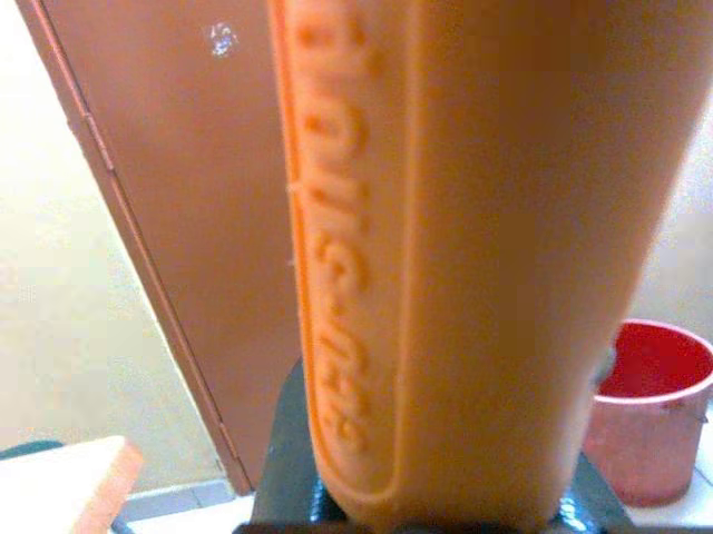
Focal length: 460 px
Measured from the camera, the closer of the orange broom handle at <446, 257> and the spot at pixel <152, 251> is the orange broom handle at <446, 257>.
As far as I can tell, the spot at pixel <286, 98> is 50 mm from the camera.
The spot at pixel <211, 423> has a depth from the camera of 1089 mm.
Straight-line distance, the orange broom handle at <446, 257> to the spot at pixel <286, 98>: 25 mm.
distance from the spot at pixel <211, 423> to the spot at pixel <582, 81> is roughly 1186 mm
Between the spot at pixel <398, 366> and the spot at pixel <109, 181>, the one more in the foreground is the spot at pixel <398, 366>.
